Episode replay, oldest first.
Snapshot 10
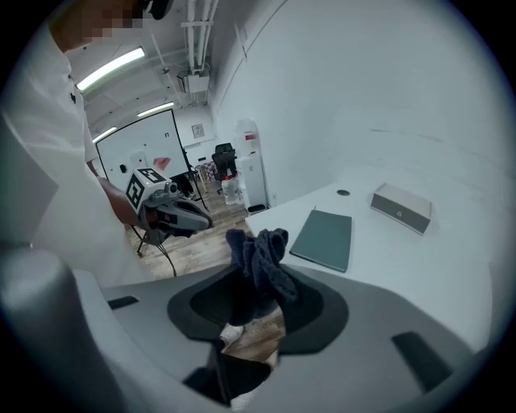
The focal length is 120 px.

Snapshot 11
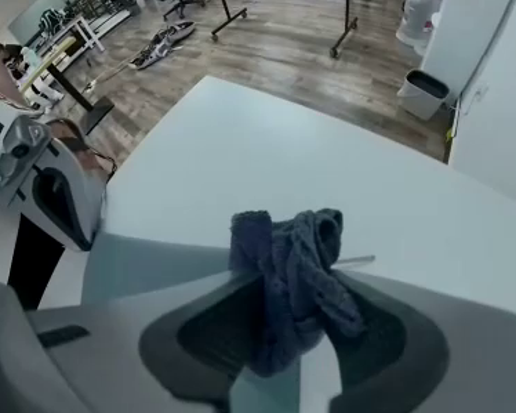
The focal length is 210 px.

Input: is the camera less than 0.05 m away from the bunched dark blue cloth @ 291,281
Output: No
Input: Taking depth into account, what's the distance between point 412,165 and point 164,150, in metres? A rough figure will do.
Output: Approx. 0.3 m
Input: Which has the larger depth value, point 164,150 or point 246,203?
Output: Point 164,150
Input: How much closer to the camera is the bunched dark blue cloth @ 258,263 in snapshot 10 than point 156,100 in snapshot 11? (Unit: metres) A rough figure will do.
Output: 1.4 m
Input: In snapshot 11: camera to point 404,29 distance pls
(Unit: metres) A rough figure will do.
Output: Approx. 1.0 m
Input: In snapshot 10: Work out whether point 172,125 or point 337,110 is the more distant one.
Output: Point 172,125
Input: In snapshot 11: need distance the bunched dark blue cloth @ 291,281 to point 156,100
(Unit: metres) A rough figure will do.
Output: Approx. 1.9 m
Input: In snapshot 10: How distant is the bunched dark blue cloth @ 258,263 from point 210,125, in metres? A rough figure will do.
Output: Approx. 4.8 m
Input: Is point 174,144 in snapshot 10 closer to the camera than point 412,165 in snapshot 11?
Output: No
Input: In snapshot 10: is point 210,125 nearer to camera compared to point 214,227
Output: No
